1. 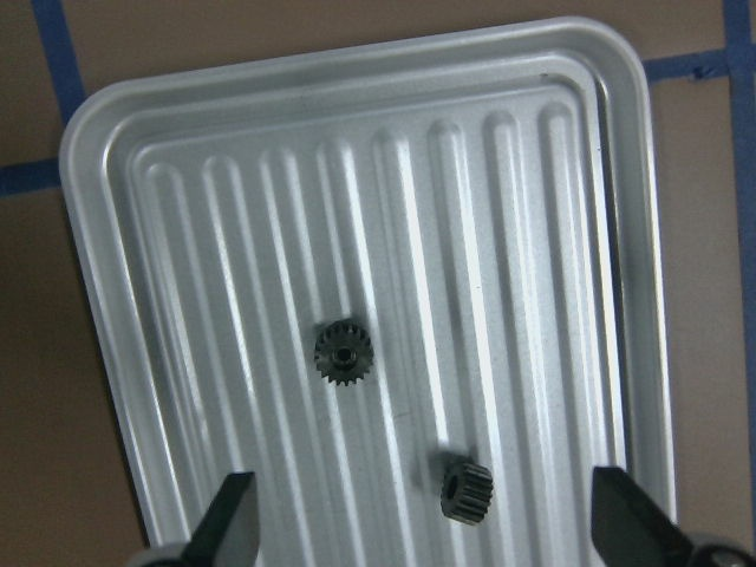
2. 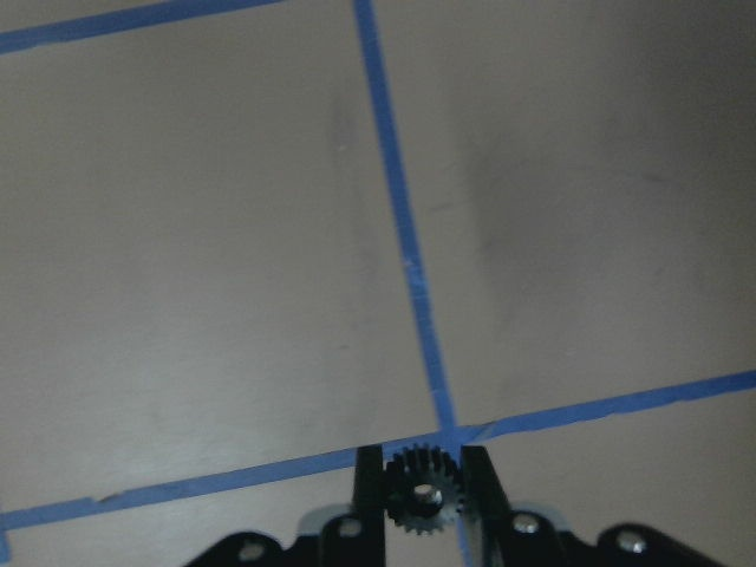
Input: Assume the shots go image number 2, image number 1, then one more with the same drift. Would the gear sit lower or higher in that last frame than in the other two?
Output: Higher
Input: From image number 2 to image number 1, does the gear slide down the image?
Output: No
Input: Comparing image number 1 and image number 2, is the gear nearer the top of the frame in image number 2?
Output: No
